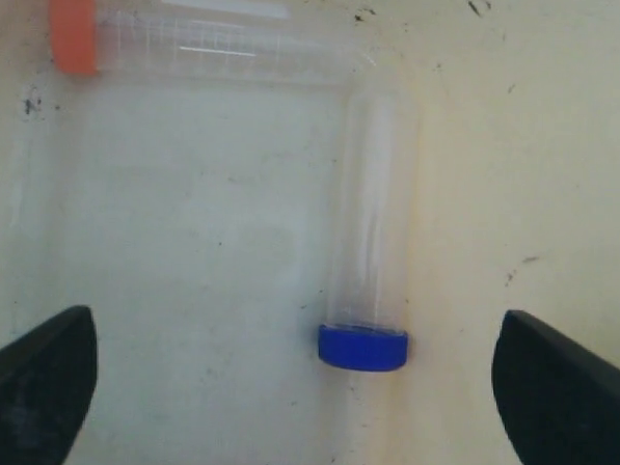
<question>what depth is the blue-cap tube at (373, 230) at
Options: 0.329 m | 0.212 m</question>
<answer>0.212 m</answer>
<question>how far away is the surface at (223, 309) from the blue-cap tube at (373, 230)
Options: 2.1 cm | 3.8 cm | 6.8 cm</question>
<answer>6.8 cm</answer>
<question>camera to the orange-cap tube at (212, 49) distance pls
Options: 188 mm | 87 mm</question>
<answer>188 mm</answer>
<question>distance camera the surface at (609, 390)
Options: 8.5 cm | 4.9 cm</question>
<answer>8.5 cm</answer>
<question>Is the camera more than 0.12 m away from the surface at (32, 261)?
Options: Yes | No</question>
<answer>Yes</answer>
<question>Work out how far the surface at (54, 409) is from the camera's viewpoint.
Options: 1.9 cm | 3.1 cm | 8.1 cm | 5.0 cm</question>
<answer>8.1 cm</answer>
